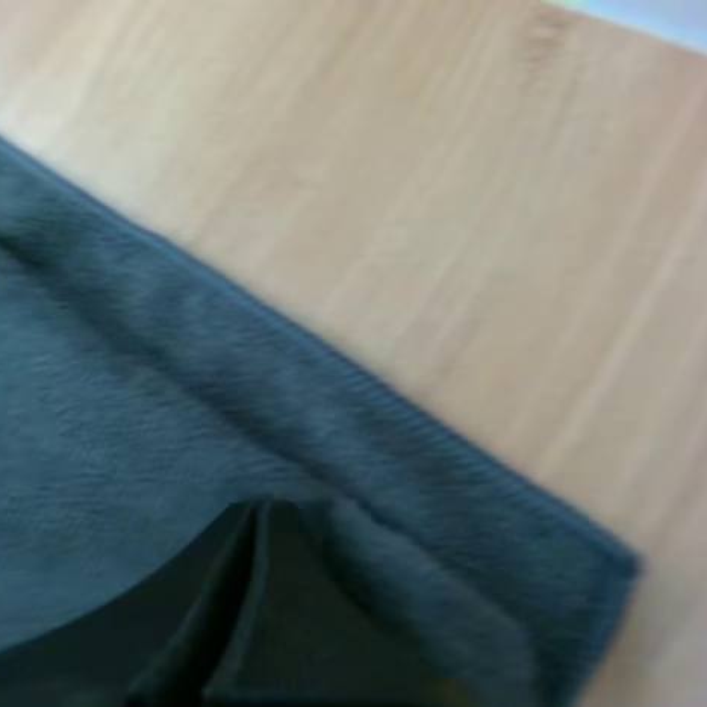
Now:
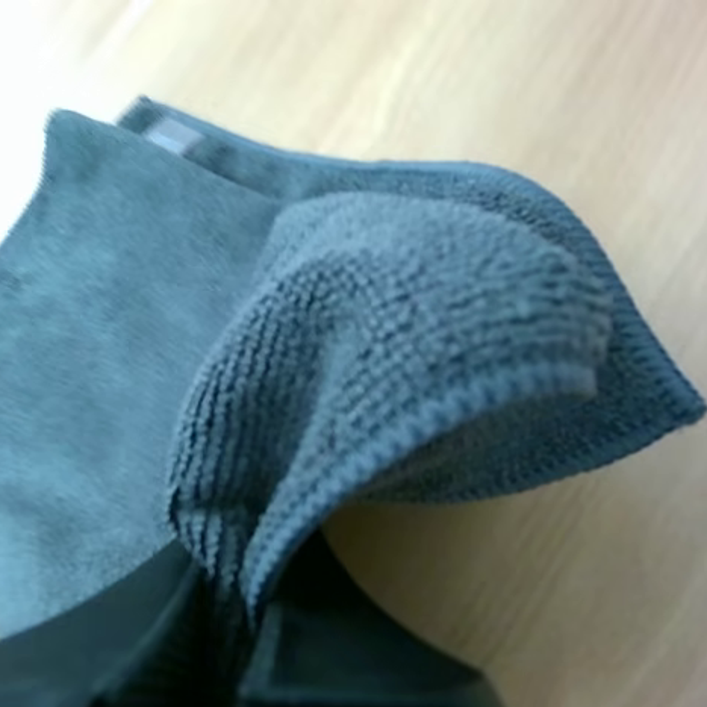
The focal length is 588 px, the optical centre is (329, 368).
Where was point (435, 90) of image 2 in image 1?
[150, 63]
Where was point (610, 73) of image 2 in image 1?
[352, 74]
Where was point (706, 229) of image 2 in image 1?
[427, 311]
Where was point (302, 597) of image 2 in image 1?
on the gripper
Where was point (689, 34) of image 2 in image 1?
[444, 36]
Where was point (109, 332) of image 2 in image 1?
out of view
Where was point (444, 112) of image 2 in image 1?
[156, 98]
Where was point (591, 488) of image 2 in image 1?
hidden
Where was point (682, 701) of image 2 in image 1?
out of view
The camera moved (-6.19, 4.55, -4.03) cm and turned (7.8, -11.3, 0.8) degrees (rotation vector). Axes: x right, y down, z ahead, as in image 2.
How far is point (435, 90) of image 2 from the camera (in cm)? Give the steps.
In image 1: (150, 63)
Lens distortion: small
Without the rotation = (150, 63) rotated by (-7.8, 11.3, -0.8) degrees = (274, 169)
Disparity in x = 274 - 435 = -161 px
Pixels from centre = 274 - 329 = -55 px
Depth = (focal length * move right - pixels from centre * move ahead) / disparity = (588 * (-6.19) - (-55) * (-4.03)) / (-161) = (-3639.72 - 221.65) / (-161) = -3861.37 / (-161) = 24.0 cm
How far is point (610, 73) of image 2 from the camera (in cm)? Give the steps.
In image 1: (352, 74)
Lens distortion: small
Without the rotation = (352, 74) rotated by (-7.8, 11.3, -0.8) degrees = (463, 161)
Disparity in x = 463 - 610 = -147 px
Pixels from centre = 463 - 329 = 134 px
Depth = (focal length * move right - pixels from centre * move ahead) / disparity = (588 * (-6.19) - 134 * (-4.03)) / (-147) = (-3639.72 - (-540.02)) / (-147) = -3099.7 / (-147) = 21.1 cm
